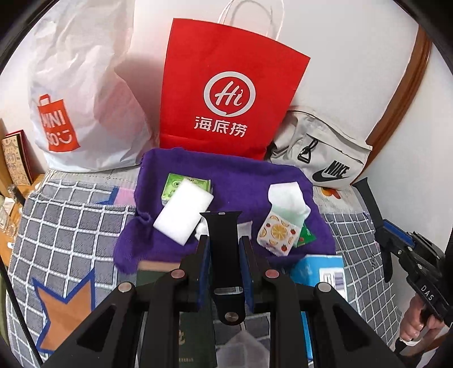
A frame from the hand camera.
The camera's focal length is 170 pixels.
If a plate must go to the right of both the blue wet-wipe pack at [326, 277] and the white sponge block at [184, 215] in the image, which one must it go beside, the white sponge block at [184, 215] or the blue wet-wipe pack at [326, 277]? the blue wet-wipe pack
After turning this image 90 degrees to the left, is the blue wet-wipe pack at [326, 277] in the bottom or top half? top
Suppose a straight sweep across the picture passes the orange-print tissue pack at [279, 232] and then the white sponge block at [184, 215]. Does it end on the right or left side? left
